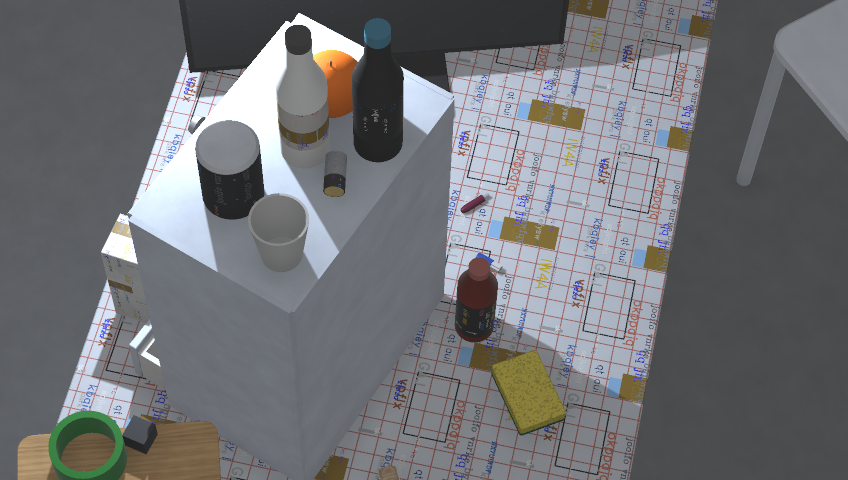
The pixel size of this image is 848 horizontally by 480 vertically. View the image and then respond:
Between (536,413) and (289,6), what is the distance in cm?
68.5

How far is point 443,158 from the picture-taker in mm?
2505

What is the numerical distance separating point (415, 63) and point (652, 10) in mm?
395

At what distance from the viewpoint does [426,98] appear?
241.8 cm

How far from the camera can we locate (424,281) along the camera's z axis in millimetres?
2724

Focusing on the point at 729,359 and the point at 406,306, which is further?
the point at 729,359

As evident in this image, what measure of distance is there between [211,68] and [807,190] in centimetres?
137.6

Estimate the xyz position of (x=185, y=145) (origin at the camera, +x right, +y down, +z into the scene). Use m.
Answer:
(-0.290, -0.115, 2.390)

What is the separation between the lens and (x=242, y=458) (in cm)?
273.1

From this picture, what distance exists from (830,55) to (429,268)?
3.433 feet

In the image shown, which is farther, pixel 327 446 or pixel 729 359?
pixel 729 359

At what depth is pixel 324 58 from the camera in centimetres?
235.5

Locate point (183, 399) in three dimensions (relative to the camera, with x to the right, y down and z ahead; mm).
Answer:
(-333, 221, 2714)

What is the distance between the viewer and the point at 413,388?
278.9 cm

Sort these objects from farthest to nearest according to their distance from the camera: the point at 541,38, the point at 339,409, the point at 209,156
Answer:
the point at 541,38, the point at 339,409, the point at 209,156

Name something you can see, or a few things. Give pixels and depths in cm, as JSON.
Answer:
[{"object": "bottle", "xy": [377, 96], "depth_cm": 224.9}, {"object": "battery", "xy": [335, 174], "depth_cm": 233.0}]

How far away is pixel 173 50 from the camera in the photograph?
12.948 ft

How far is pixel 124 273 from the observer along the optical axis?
2.716 metres
